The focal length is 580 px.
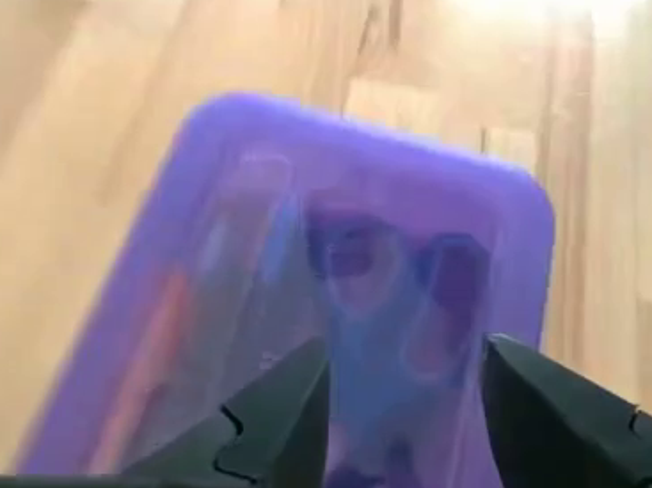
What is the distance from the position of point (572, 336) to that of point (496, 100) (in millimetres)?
123

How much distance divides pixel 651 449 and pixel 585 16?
1.034ft

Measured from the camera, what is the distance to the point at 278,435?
0.218 ft

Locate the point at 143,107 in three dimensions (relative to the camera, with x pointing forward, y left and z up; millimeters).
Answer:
(276, 87, 65)

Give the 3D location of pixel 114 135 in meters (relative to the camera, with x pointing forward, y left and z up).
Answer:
(0.268, 0.098, 0.050)

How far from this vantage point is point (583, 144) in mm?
279

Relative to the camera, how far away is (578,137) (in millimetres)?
280

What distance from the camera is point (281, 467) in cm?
6.5

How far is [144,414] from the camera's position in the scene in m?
0.213

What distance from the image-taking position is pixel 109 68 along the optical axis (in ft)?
0.935

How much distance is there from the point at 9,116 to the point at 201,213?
0.107 metres

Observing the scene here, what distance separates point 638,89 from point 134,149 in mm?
255

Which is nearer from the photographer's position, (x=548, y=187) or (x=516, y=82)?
(x=548, y=187)

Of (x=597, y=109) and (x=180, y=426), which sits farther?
(x=597, y=109)

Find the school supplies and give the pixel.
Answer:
[372,281]

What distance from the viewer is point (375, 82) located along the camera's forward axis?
0.949ft

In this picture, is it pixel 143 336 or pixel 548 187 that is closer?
pixel 143 336

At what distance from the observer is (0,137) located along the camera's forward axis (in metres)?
0.264
